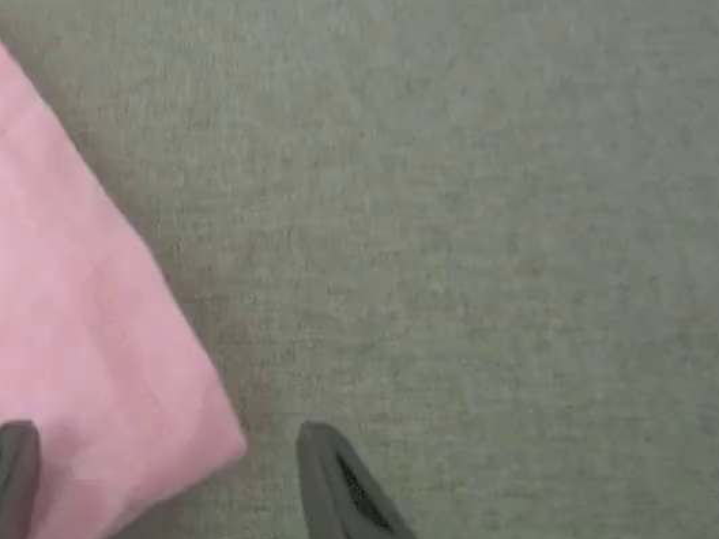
- depth margin the surface at (470, 248) over the surface at (29, 247): 3.8 centimetres.
- the surface at (388, 78) depth value: 19.7 centimetres.
- range to the surface at (505, 144): 18.6 centimetres.
- direct distance the surface at (470, 248)–the surface at (271, 321): 4.9 centimetres.
- the surface at (542, 53) depth (from camera): 20.9 centimetres.
- the surface at (388, 78) / the surface at (505, 144) distance: 3.6 centimetres.
- the surface at (271, 321) range from camera: 14.7 centimetres.
